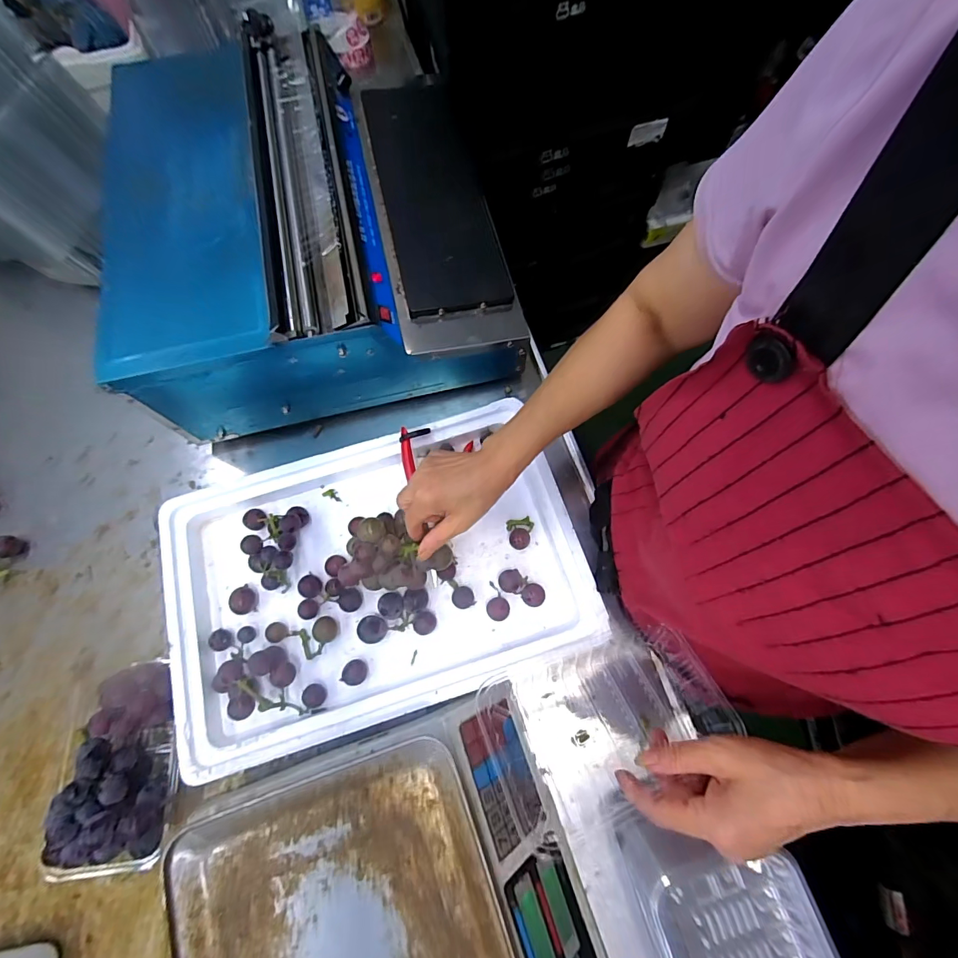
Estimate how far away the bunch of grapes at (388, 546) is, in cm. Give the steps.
Opposite edges: (338, 566), (454, 566)
True span ≈ 12.5 cm
Apparent span = 454 − 338 = 116 px
Focal length ≈ 440 px
Distance = focal length × true span ÷ apparent span = 440 × 12.5 ÷ 116 = 47.4 cm
